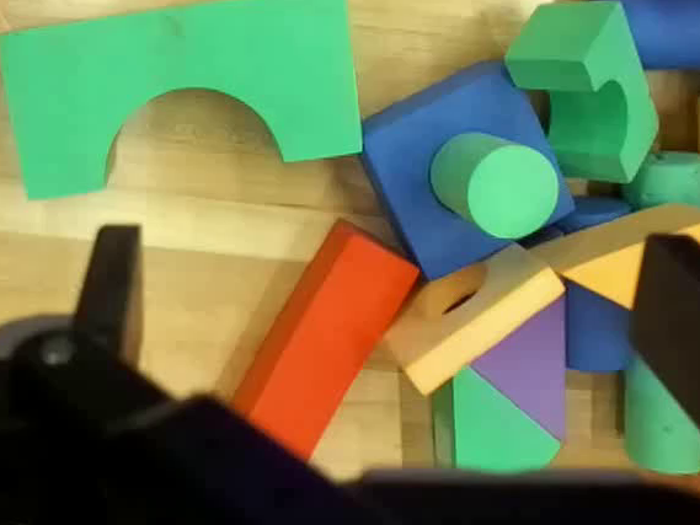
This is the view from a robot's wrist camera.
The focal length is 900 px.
Which way should I slide the crop box to centre the green cylinder located at (x=496, y=177), left or right?
a) right b) left
-> a
Should a gripper that must stay clear of the large green arch block located at (x=250, y=48) avoid moving left from the green cylinder located at (x=496, y=177), as seen by the camera?
a) no b) yes
-> b
